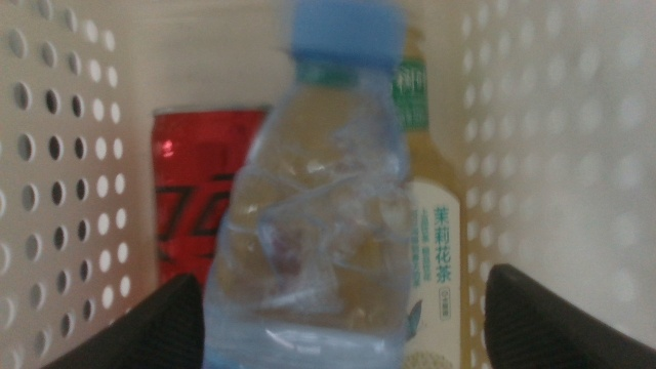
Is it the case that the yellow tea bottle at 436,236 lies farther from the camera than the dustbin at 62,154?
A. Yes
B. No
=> A
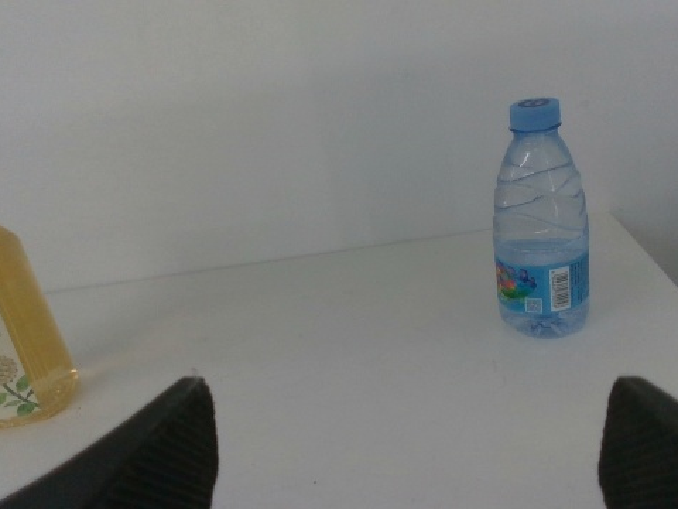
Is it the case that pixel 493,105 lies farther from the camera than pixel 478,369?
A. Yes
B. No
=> A
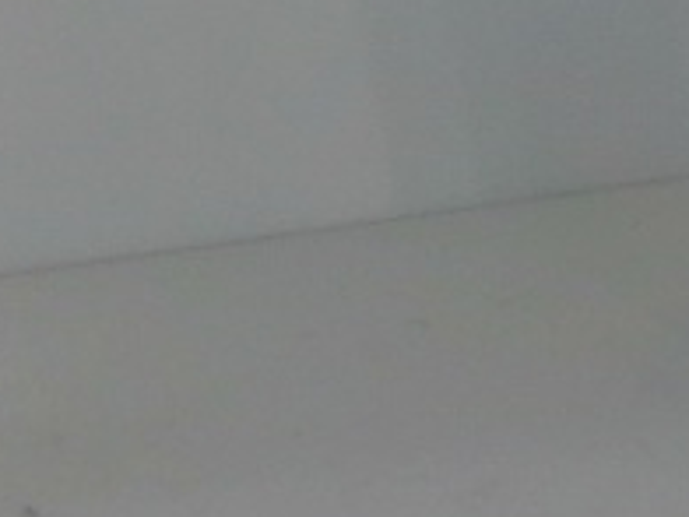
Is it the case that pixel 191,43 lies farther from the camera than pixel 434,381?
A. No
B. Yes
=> B
